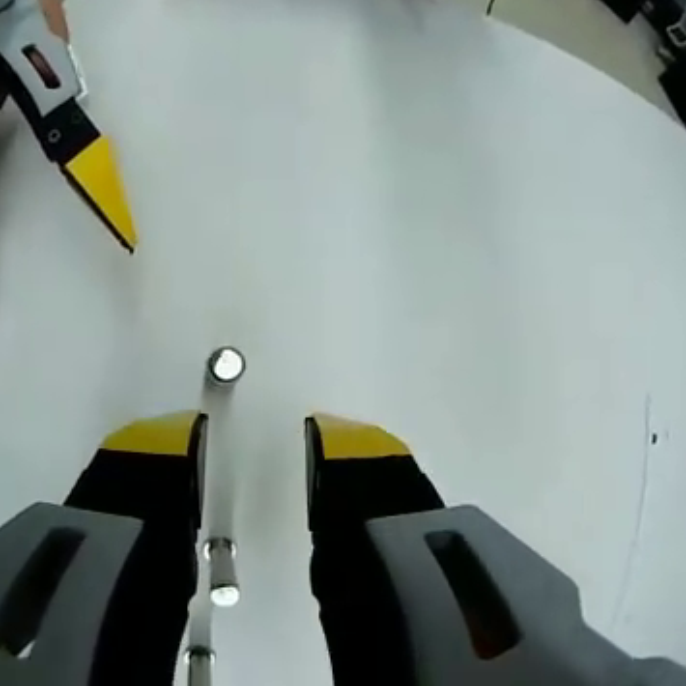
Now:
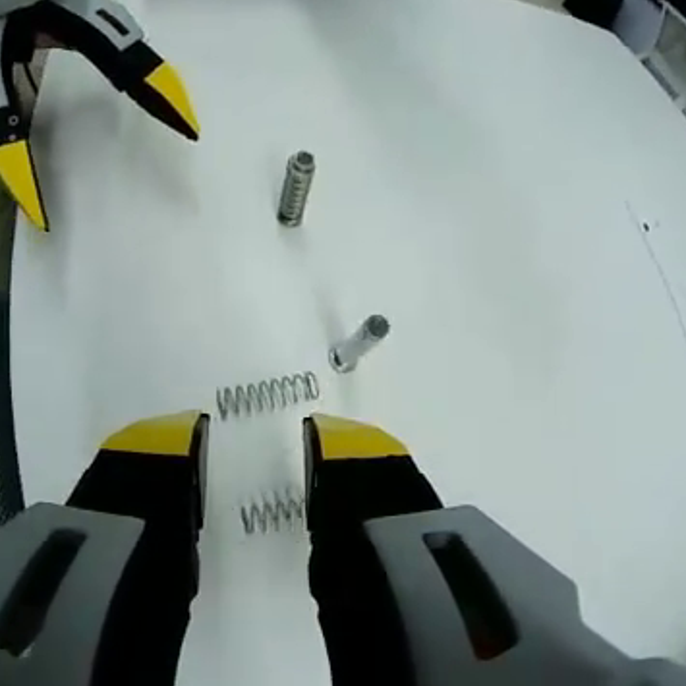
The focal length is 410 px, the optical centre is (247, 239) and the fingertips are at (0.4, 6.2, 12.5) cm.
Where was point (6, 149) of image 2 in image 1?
out of view
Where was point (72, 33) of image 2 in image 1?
out of view
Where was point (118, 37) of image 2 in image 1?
[44, 92]
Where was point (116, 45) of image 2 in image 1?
[39, 105]
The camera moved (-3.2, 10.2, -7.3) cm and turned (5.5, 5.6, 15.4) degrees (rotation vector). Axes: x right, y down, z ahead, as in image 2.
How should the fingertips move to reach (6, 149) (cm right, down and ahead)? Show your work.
Match in image 1: out of view, so can't triangulate
Depth: about 17.8 cm
Right of the camera: about -12.1 cm
Down from the camera: about -4.5 cm
Offset = (right, down, depth) - fingertips = (-12.1, -4.5, 17.8) - (0.4, 6.2, 12.5) = (-12.5, -10.7, 5.3) cm
Between the fingers? no
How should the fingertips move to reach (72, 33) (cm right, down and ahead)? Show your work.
Match in image 1: out of view, so can't triangulate
Depth: about 21.8 cm
Right of the camera: about -11.0 cm
Down from the camera: about -13.0 cm
Offset = (right, down, depth) - fingertips = (-11.0, -13.0, 21.8) - (0.4, 6.2, 12.5) = (-11.4, -19.2, 9.3) cm
Between the fingers? no
